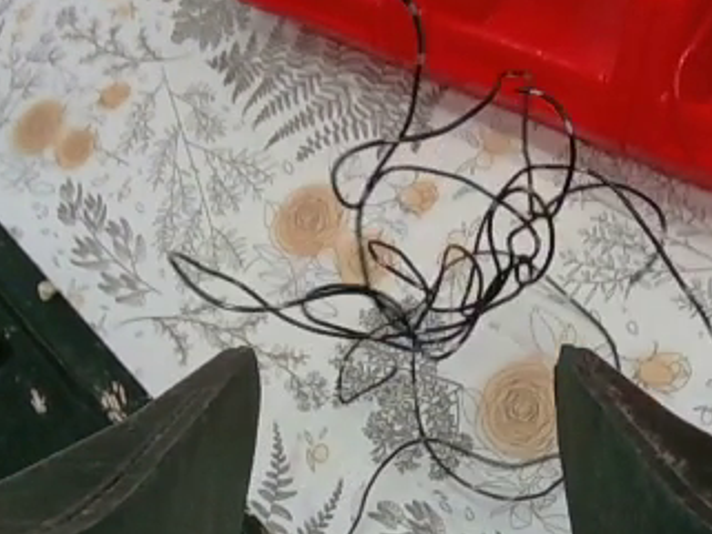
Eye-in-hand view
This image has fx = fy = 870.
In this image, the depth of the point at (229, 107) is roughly 484 mm.
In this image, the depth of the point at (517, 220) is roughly 383 mm.
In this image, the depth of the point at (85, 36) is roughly 562 mm.
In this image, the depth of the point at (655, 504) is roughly 87 mm.
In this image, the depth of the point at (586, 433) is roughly 121 mm.
